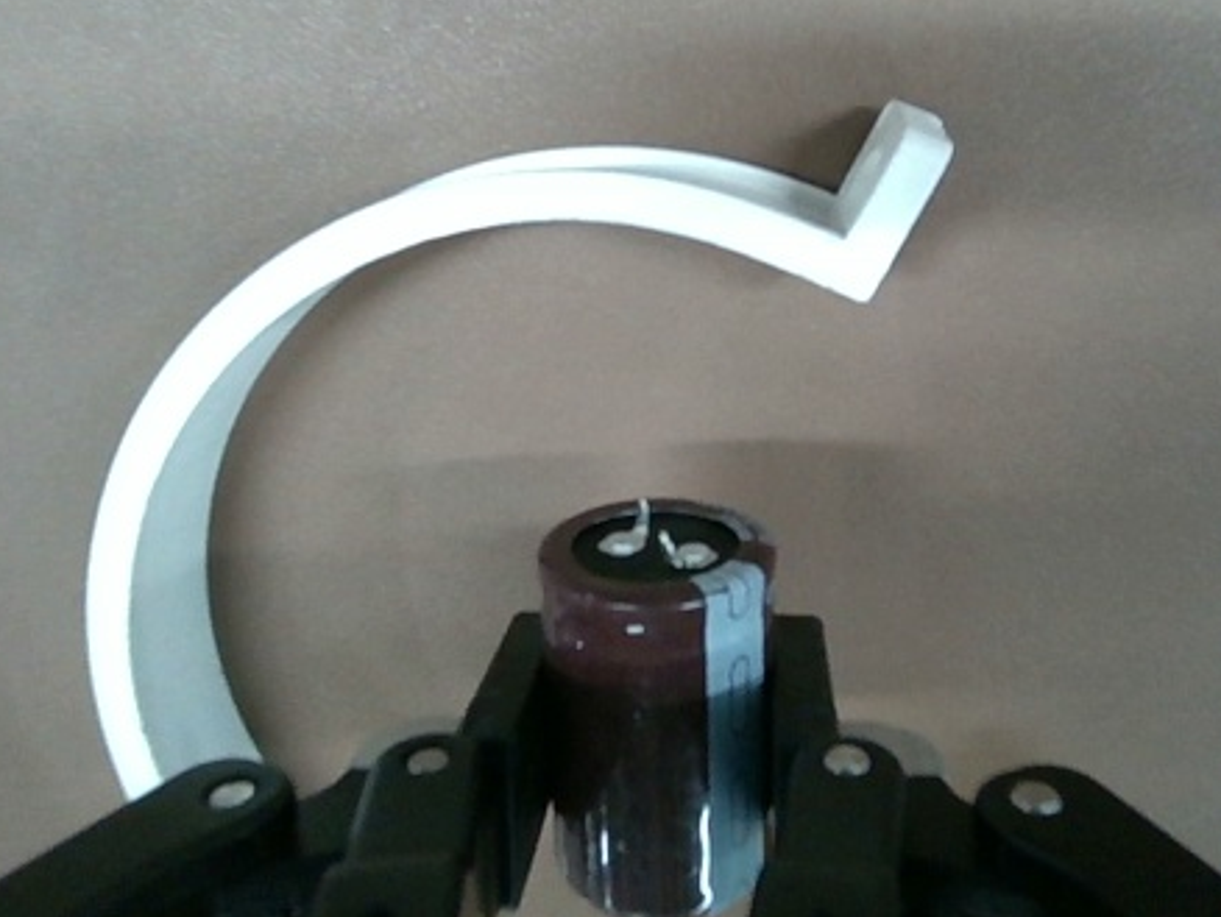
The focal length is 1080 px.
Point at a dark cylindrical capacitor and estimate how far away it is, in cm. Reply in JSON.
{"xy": [656, 586], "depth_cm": 12.9}
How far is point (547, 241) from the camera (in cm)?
17.7
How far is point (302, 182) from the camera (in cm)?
17.5
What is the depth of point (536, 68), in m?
0.170
